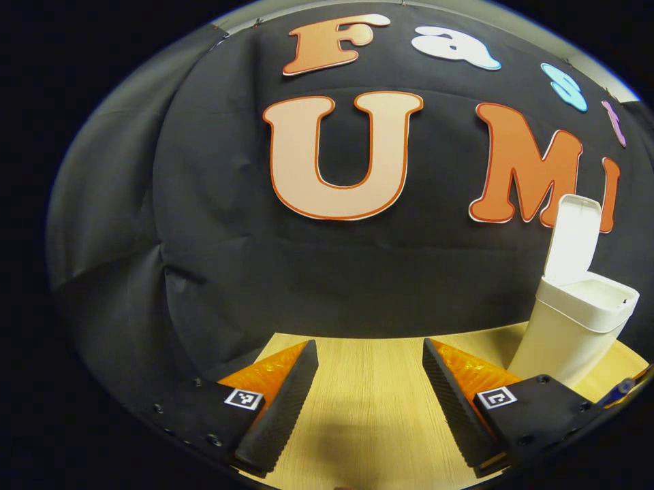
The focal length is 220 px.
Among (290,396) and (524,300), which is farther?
(524,300)

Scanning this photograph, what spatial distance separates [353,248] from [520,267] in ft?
1.57

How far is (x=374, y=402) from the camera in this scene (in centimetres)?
37.9

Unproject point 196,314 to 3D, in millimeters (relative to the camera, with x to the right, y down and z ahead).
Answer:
(-325, 181, 435)

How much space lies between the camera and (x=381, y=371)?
1.580 feet

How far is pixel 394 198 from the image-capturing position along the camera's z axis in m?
0.43

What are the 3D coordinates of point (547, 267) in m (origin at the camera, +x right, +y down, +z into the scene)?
(0.443, 0.050, 0.271)

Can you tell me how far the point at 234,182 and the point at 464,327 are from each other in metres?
0.80

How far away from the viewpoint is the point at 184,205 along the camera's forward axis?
39.4 cm

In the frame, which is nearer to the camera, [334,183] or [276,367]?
[276,367]

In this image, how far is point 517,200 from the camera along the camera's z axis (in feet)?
1.20

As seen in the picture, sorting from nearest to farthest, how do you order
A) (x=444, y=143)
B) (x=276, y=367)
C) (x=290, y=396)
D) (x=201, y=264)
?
(x=290, y=396) < (x=276, y=367) < (x=444, y=143) < (x=201, y=264)

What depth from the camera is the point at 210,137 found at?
0.40 m

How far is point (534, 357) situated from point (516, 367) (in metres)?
0.10

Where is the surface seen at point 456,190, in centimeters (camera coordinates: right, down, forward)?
(27.6, -13.8, 39.9)

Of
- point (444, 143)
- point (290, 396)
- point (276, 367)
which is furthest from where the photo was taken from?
point (444, 143)

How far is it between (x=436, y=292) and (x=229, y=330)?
1.866 ft

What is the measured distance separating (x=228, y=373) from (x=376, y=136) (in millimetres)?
797

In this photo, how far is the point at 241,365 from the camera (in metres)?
0.54

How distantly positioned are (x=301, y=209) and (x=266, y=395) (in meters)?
0.43

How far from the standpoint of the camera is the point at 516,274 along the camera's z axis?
0.44m

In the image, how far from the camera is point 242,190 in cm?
48.3

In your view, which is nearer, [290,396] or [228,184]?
[290,396]
